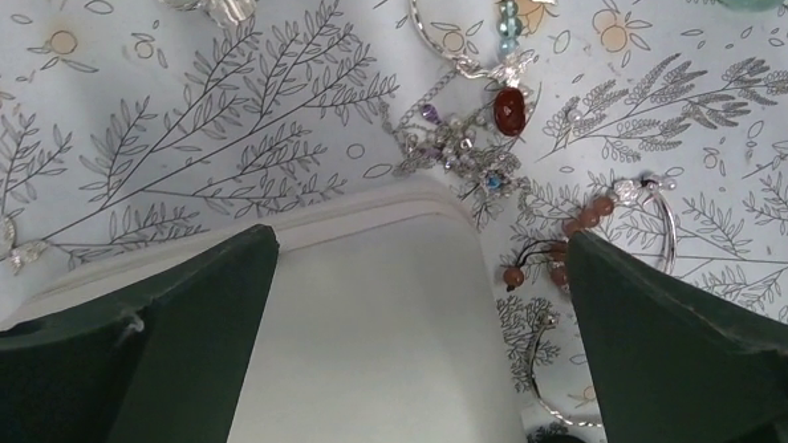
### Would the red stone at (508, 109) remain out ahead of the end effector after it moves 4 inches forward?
No.

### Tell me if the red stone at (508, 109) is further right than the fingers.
Yes.

